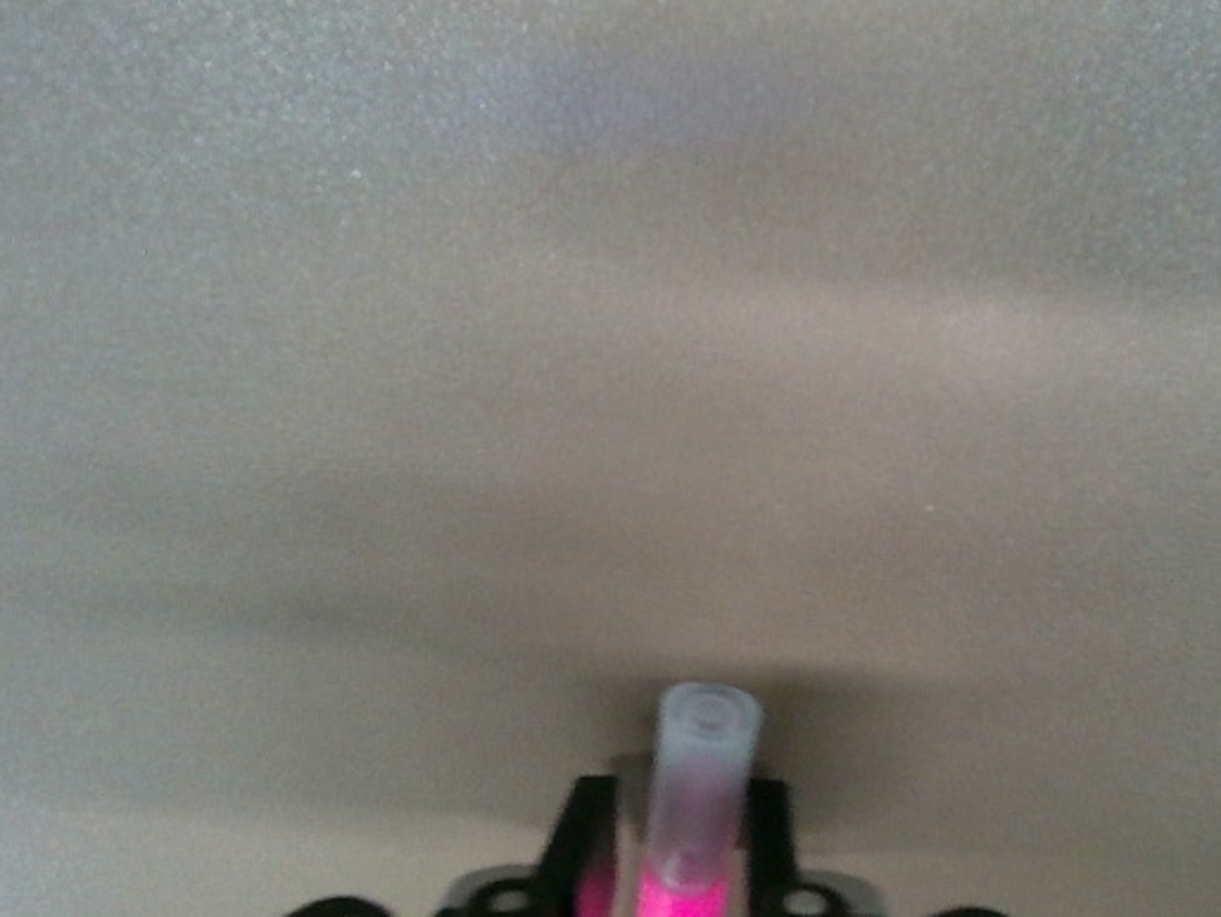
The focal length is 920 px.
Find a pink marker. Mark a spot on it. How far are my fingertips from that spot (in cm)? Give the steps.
Where the fingertips would meet: at (676, 871), depth ≈ 16.4 cm
Pink marker: at (709, 721), depth ≈ 14.4 cm
Forward = object depth - fingertip depth = 14.4 - 16.4 = -2.0 cm
Right of the fingertips ≈ 0.6 cm
Down from the fingertips ≈ -3.1 cm
Straight-line distance = √(forward² + right² + down²) = √((-2.0)² + 0.6² + (-3.1)²) = 3.7 cm
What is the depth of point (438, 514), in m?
0.138
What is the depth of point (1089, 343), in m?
0.117
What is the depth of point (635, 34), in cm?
10.5
